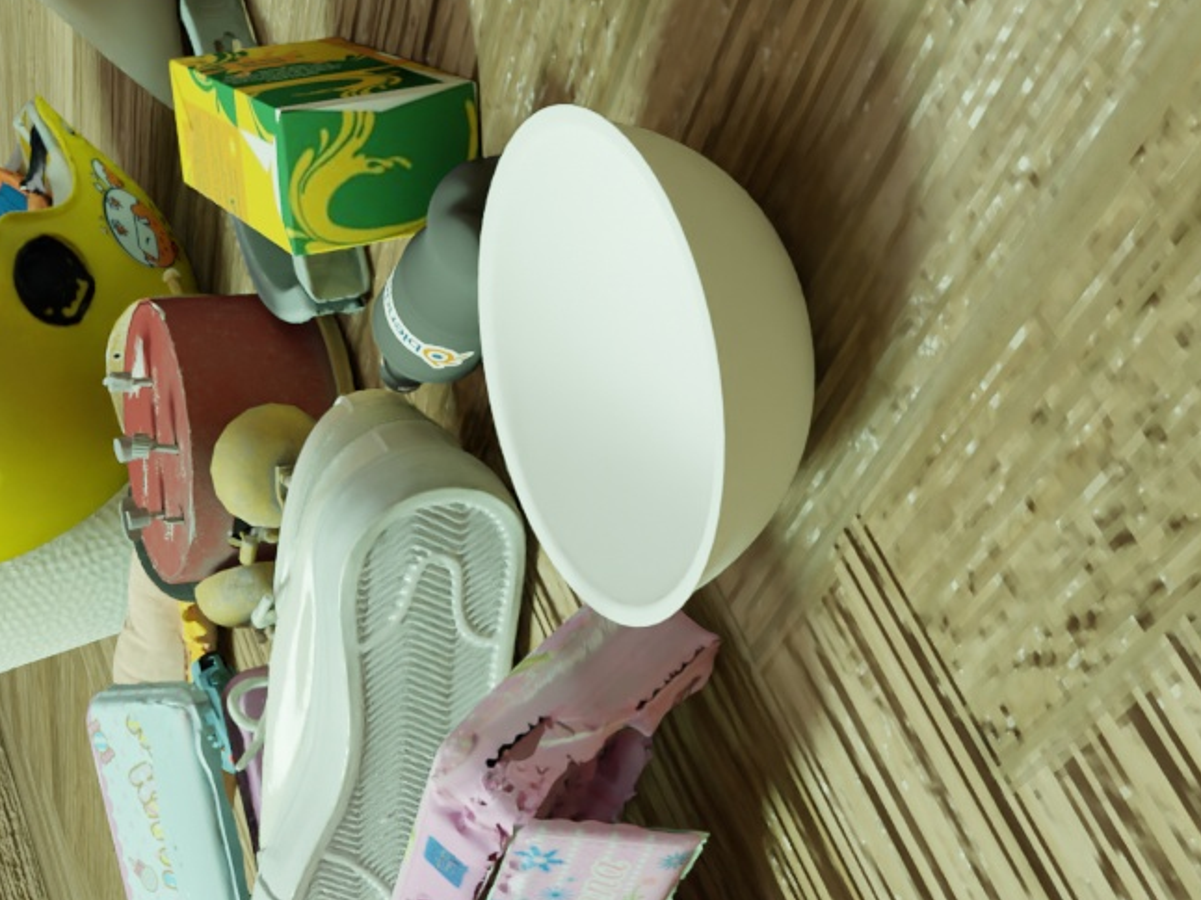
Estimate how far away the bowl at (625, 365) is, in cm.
36.9
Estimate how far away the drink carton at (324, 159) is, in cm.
52.8
